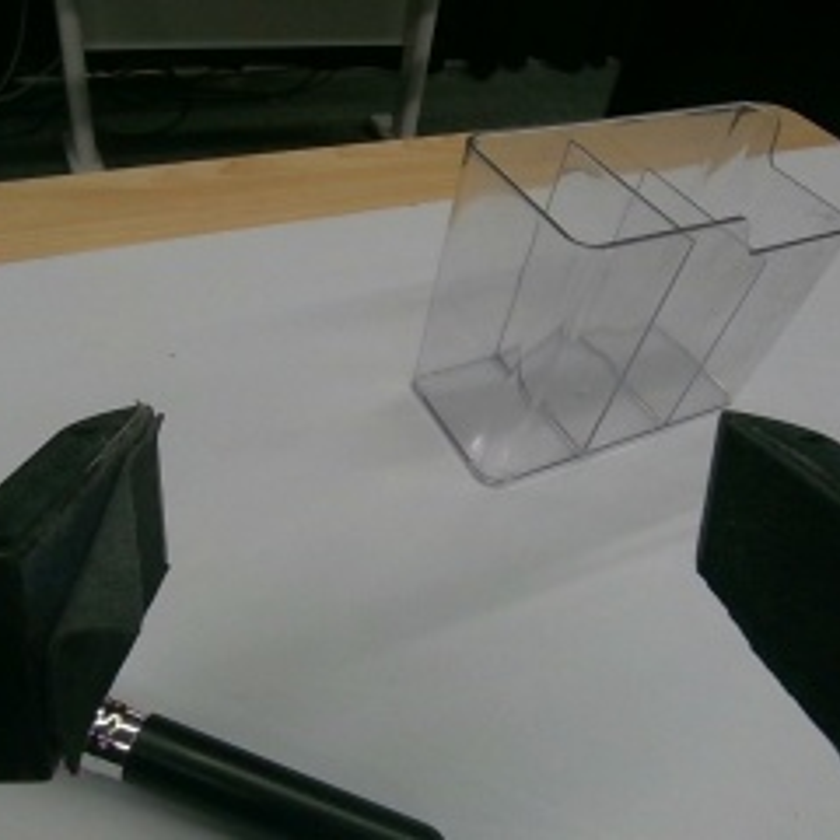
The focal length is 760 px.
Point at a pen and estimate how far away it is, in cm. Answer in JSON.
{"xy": [264, 796], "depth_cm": 17.6}
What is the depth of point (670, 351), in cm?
25.2
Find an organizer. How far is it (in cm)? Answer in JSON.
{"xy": [631, 278], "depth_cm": 21.1}
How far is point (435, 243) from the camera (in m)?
0.367
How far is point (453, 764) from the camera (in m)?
0.200
